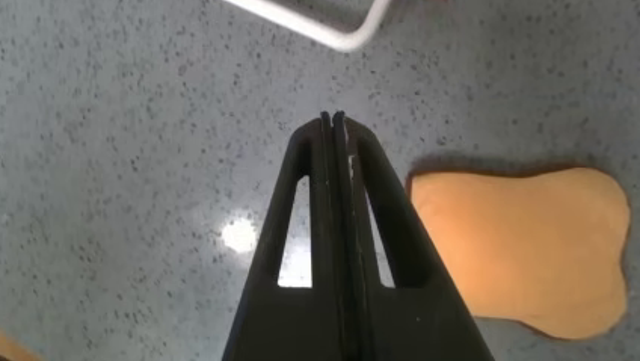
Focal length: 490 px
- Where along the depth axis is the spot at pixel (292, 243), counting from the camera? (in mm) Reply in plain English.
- The distance from the camera to the spot at pixel (292, 243) is 318mm.
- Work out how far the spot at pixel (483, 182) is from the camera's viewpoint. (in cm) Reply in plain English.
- The z-distance from the camera to the spot at pixel (483, 182) is 27.7cm.
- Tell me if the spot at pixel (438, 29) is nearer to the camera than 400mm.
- yep
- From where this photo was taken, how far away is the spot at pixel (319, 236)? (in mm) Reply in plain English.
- In camera coordinates, the spot at pixel (319, 236) has a depth of 90mm.
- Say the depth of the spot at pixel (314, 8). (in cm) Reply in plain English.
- The z-distance from the camera to the spot at pixel (314, 8) is 30.1cm.
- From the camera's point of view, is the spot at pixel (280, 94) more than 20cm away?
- yep
